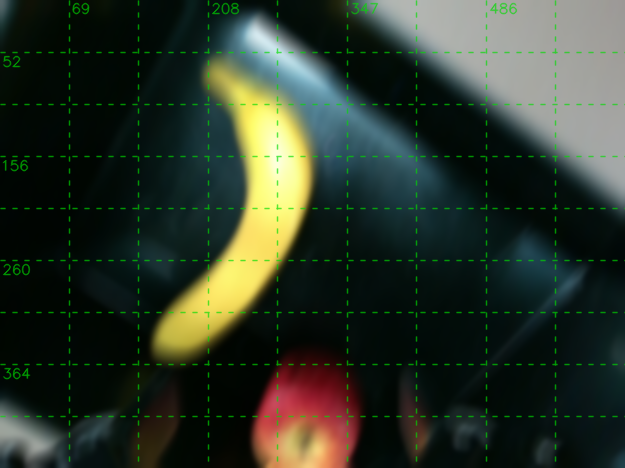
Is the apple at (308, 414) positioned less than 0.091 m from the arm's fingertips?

yes

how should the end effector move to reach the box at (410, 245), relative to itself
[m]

0.072 to the right / 0.050 up / 0.088 forward

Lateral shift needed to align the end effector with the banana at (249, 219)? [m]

0.027 to the left

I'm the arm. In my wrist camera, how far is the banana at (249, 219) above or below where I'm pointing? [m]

0.068 up

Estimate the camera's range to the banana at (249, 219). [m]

0.215

